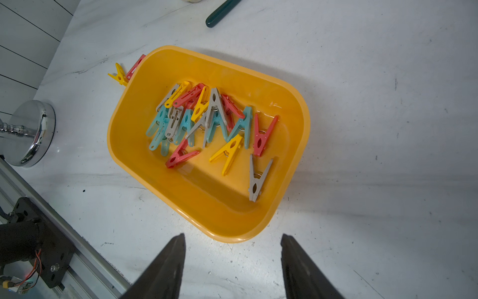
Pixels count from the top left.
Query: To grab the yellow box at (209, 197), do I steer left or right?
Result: Left
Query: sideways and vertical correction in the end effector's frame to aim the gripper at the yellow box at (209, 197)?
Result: Left 3.6 centimetres, down 7.5 centimetres
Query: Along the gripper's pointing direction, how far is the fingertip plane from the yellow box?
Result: 12.1 centimetres
